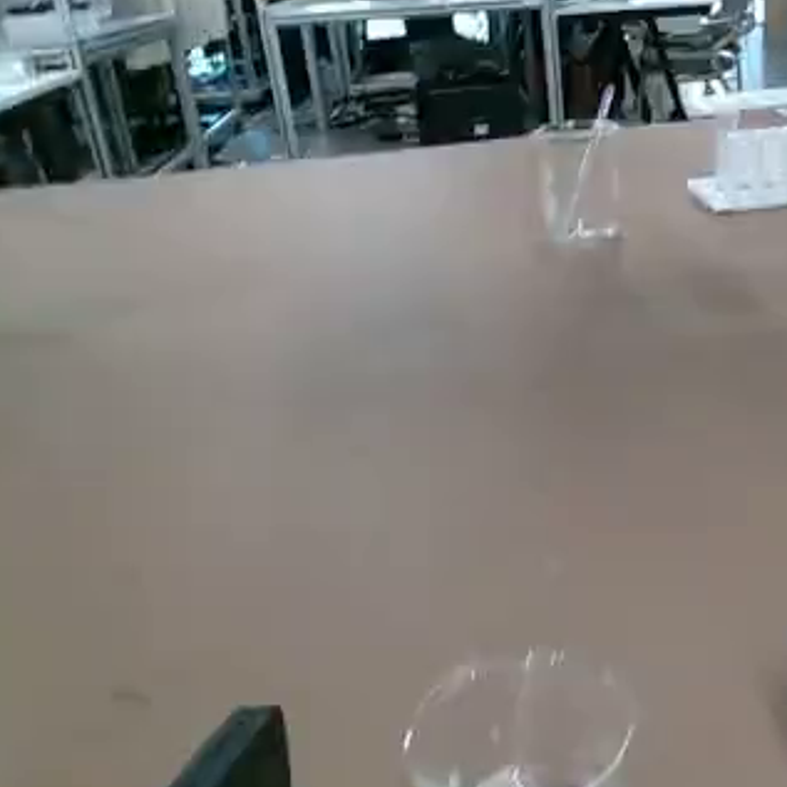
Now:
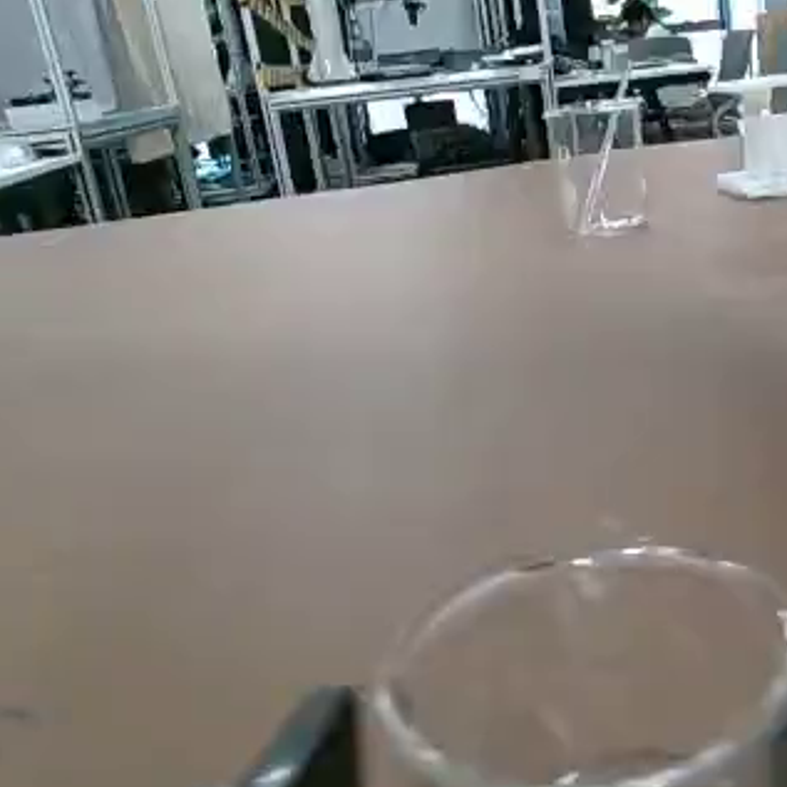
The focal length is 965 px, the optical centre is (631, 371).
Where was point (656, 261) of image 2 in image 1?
[622, 283]
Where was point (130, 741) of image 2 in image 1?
[211, 728]
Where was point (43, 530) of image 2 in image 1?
[120, 540]
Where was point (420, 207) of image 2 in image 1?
[417, 187]
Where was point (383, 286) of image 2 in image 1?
[382, 291]
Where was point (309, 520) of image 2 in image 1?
[326, 546]
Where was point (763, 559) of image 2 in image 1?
[658, 608]
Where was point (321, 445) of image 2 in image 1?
[333, 472]
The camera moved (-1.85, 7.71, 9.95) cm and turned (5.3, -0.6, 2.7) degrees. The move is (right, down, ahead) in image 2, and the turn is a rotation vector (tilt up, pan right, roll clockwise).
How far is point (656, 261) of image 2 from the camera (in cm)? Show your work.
Match in image 1: (622, 283)
Lens distortion: small
Corrected for the turn = (622, 283) rotated by (-5.3, 0.6, -2.7) degrees = (630, 373)
Parallax in y = 373 - 261 = 112 px
Pixels from centre = 373 - 371 = 2 px
Depth = (focal length · move down - pixels from centre · move ahead) / parallax = (965 · 7.71 - 2 · 9.95) / 112 = (7440.15 - 19.9) / 112 = 7420.25 / 112 = 66.3 cm
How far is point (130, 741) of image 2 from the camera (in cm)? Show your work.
Match in image 1: (211, 728)
Lens distortion: small
Corrected for the turn = (211, 728) rotated by (-5.3, 0.6, -2.7) degrees = (226, 852)
Parallax in y = 852 - 741 = 111 px
Pixels from centre = 852 - 371 = 481 px
Depth = (focal length · move down - pixels from centre · move ahead) / parallax = (965 · 7.71 - 481 · 9.95) / 111 = (7440.15 - 4785.95) / 111 = 2654.2 / 111 = 23.9 cm
